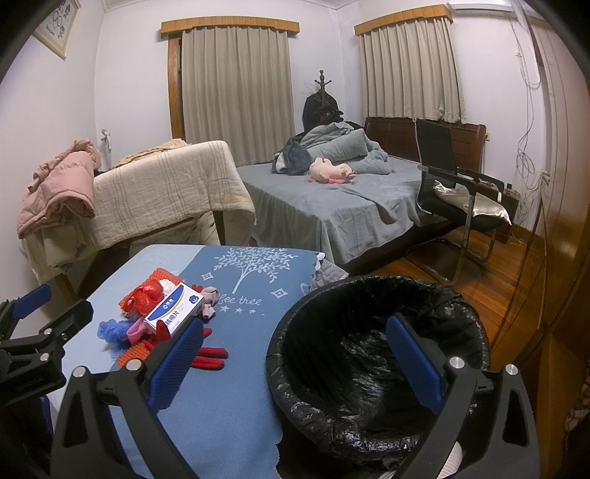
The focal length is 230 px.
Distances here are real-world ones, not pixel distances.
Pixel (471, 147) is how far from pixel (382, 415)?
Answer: around 2.53 meters
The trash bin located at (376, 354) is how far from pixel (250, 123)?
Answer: around 2.87 meters
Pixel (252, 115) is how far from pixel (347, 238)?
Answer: around 2.32 meters
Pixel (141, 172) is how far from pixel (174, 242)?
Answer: around 1.33 meters
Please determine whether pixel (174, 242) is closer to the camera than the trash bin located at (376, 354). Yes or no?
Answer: no
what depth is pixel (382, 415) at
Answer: around 0.29 meters
